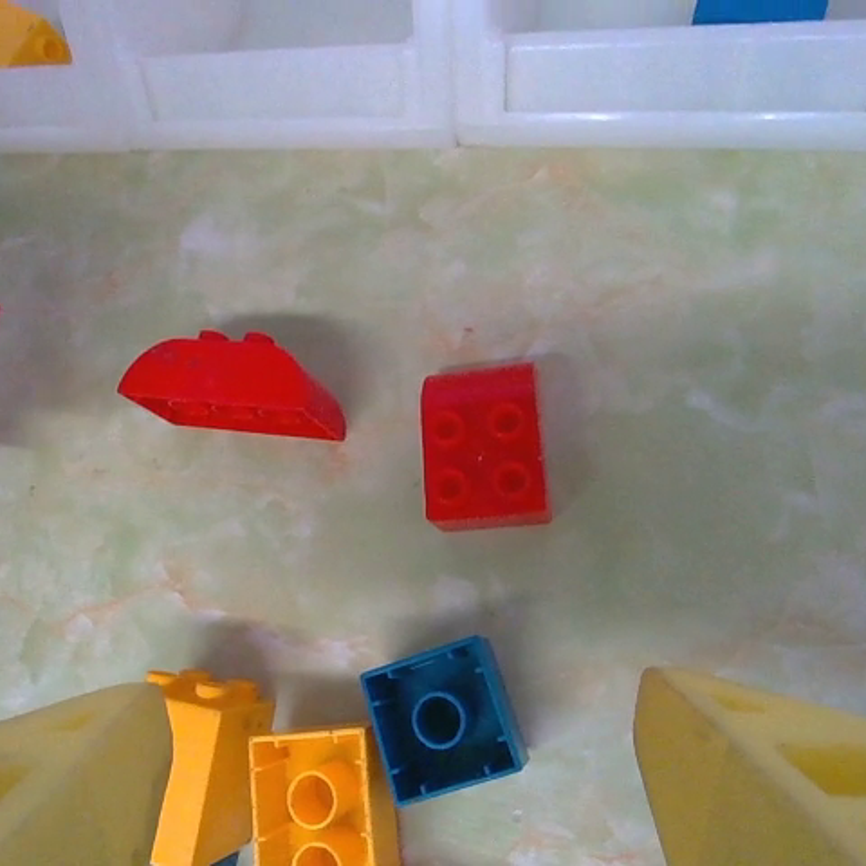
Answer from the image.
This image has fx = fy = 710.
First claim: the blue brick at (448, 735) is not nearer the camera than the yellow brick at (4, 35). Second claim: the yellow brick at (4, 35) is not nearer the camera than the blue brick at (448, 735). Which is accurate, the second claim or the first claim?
the second claim
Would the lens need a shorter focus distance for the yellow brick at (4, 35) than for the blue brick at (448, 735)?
no
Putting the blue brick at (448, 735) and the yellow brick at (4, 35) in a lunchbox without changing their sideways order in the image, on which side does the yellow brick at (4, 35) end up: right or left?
left
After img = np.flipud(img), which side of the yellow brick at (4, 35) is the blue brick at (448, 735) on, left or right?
right
